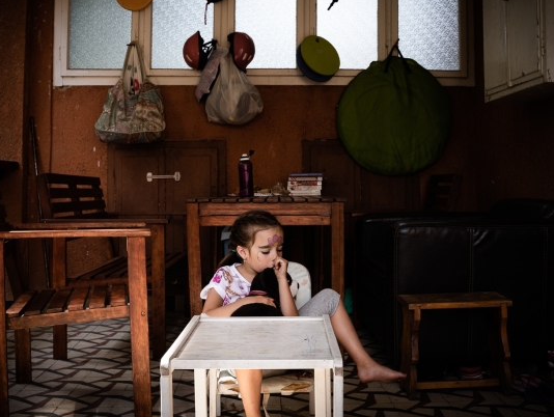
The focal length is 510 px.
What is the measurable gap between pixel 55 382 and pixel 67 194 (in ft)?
3.55

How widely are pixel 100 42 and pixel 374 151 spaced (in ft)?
7.93

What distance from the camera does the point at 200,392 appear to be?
4.81ft

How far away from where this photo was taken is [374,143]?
4104 millimetres

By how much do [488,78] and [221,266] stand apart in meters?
2.36

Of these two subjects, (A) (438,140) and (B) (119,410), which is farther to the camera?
(A) (438,140)

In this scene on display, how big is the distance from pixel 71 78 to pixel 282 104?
1.74 m

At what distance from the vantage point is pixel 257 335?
1.36 meters

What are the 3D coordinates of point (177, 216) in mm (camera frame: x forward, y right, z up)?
(4096, -804, -63)

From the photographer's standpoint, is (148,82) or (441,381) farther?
(148,82)

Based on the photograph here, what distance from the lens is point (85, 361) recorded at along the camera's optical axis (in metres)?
2.69

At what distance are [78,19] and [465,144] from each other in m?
3.37

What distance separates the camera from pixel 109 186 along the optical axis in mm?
4076

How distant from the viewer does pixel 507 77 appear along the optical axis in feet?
10.4

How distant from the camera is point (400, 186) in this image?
422cm

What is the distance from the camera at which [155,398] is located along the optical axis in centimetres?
219

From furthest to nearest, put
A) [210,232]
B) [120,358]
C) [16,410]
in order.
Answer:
[210,232], [120,358], [16,410]

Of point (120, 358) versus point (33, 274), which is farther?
point (33, 274)

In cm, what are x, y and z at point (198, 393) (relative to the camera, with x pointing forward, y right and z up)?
(147, -23, -53)

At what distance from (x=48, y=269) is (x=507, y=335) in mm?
3065

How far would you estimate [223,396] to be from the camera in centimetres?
219

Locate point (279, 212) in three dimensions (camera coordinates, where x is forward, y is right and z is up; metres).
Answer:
(2.68, 0.01, -0.02)

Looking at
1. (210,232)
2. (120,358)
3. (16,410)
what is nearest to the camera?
(16,410)
